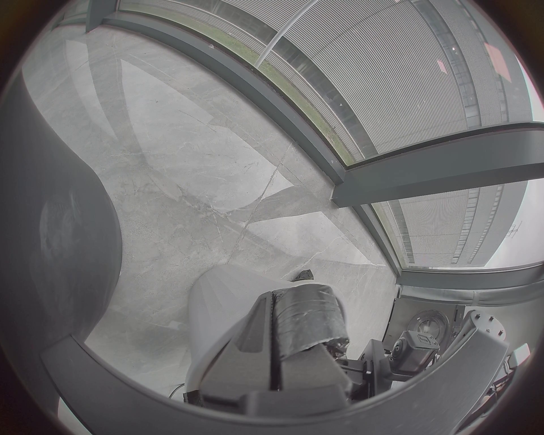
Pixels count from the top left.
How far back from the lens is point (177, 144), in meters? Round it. 0.27m.
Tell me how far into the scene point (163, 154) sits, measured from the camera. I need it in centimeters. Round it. 26cm.
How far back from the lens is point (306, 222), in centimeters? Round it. 48cm.
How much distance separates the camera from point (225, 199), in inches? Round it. 13in.
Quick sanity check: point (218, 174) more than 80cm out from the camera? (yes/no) No.
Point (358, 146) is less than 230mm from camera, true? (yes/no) No.
